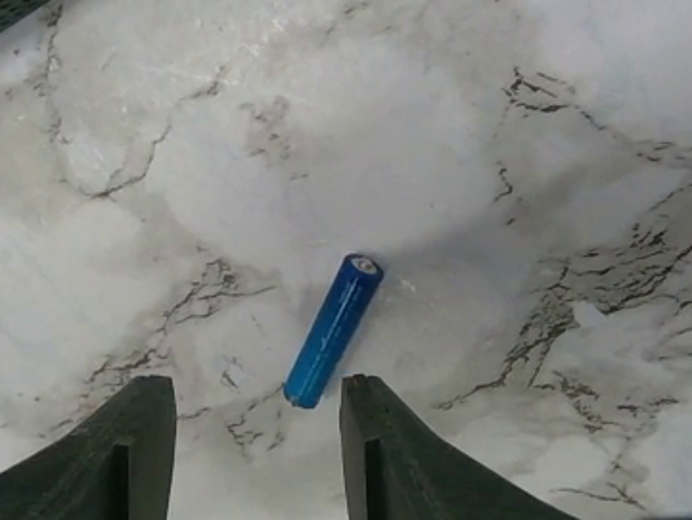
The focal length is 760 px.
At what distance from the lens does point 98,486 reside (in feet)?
0.287

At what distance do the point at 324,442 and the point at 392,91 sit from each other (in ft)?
0.316

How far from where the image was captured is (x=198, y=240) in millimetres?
197

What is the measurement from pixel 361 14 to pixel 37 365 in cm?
14.5

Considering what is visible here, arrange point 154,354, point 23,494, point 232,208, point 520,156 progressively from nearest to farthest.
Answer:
point 23,494
point 520,156
point 232,208
point 154,354

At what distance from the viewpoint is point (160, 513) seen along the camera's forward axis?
0.126 metres

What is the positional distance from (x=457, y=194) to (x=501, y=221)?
0.012 m

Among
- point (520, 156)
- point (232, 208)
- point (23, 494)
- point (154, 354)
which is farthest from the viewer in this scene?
point (154, 354)

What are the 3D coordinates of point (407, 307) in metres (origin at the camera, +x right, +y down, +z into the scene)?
(0.015, 0.012, 0.187)

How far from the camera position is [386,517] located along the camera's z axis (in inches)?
3.62

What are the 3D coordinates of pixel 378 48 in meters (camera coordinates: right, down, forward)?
(0.007, -0.046, 0.169)

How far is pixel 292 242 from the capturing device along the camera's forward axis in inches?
7.48

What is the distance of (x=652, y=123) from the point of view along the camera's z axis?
0.159 meters

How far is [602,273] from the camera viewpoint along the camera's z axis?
0.172 m

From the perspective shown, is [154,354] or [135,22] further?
[154,354]

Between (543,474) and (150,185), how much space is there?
12.5 centimetres

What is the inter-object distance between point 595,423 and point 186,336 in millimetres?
109

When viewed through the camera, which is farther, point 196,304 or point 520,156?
point 196,304

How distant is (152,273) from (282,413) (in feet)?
0.174

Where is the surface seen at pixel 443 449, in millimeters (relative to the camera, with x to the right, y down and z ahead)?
(13, 26, 102)

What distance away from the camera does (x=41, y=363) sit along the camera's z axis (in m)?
0.227

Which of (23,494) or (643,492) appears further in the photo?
(643,492)

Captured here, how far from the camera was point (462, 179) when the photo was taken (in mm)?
173
